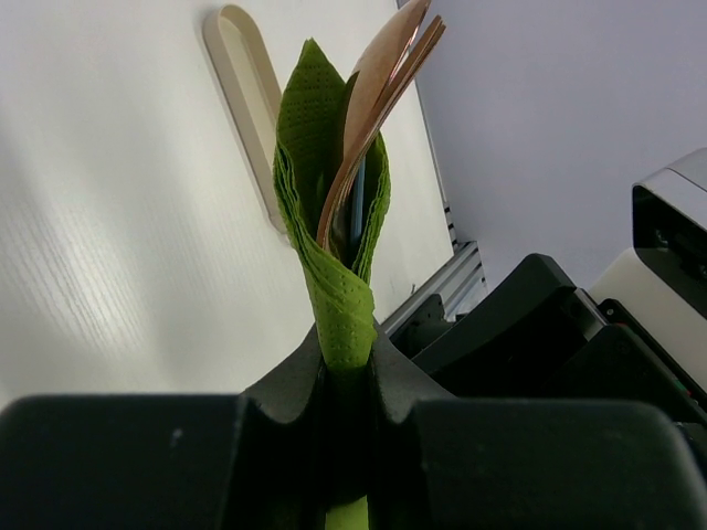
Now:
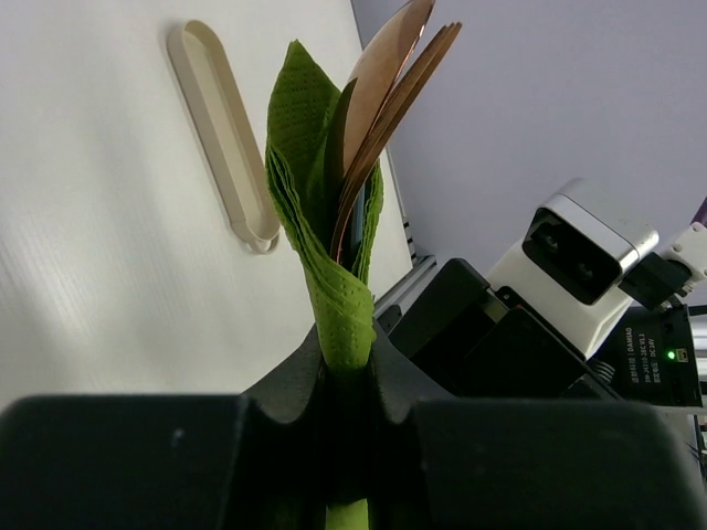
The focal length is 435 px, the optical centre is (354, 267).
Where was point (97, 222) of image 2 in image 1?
[137, 219]
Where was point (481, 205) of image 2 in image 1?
[526, 189]
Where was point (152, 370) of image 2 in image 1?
[195, 367]
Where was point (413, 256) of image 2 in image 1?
[454, 243]
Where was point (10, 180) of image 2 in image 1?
[52, 180]
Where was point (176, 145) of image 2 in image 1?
[213, 136]
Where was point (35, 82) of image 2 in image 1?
[73, 77]
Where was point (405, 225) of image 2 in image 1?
[446, 210]
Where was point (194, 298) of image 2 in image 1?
[235, 294]
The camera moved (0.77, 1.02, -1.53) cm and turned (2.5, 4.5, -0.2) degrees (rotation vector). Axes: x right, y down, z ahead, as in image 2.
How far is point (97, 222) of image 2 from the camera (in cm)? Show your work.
In image 1: (137, 219)
Lens distortion: small
With the camera's turn undone = (137, 219) rotated by (-2.5, -4.5, 0.2) degrees = (94, 236)
Disparity in y = 236 - 222 = 14 px
Pixels from centre = 236 - 267 = -31 px
Depth = (focal length × move down - pixels from centre × move ahead) / disparity = (435 × 1.02 - (-31) × (-1.53)) / 14 = (443.7 - 47.43) / 14 = 396.27 / 14 = 28.3 cm
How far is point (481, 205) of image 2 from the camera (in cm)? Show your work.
In image 1: (526, 189)
Lens distortion: small
With the camera's turn undone = (526, 189) rotated by (-2.5, -4.5, 0.2) degrees = (487, 211)
Disparity in x = 487 - 481 = 6 px, too small to triangulate
Estimated depth ≈ 76.2 cm
